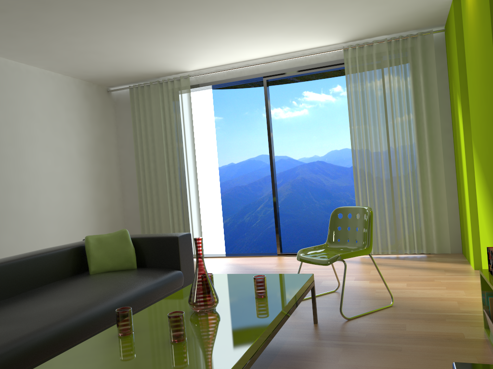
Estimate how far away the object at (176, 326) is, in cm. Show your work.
Edges: (176, 311), (178, 342)
Physical span ≈ 14.3 cm
Apparent span = √((178 - 176)² + (342 - 311)²) = 31 px
Focal length ≈ 430 px
Distance from the camera = focal length × physical span / apparent span = 430 × 14.3 / 31 = 198.4 cm
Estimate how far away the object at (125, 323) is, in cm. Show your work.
Edges: (123, 306), (125, 335)
Physical span ≈ 14.0 cm
Apparent span = √((125 - 123)² + (335 - 306)²) = 29 px
Distance from the camera = focal length × physical span / apparent span = 430 × 14.0 / 29 = 207.6 cm
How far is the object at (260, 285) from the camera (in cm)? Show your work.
Edges: (259, 274), (261, 298)
Physical span ≈ 13.8 cm
Apparent span = √((261 - 259)² + (298 - 274)²) = 24 px
Distance from the camera = focal length × physical span / apparent span = 430 × 13.8 / 24 = 247.2 cm
